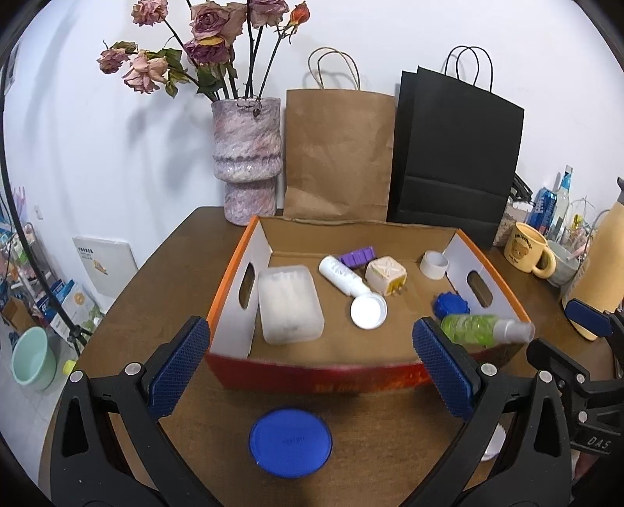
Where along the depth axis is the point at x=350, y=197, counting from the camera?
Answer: It's 441 millimetres away.
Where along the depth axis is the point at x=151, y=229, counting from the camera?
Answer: It's 599 millimetres away.
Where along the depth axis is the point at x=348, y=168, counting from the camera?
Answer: It's 417 millimetres away.
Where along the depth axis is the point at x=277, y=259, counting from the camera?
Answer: It's 363 millimetres away.
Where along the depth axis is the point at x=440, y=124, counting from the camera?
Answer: It's 325 millimetres away.
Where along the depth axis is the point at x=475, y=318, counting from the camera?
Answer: It's 193 millimetres away.
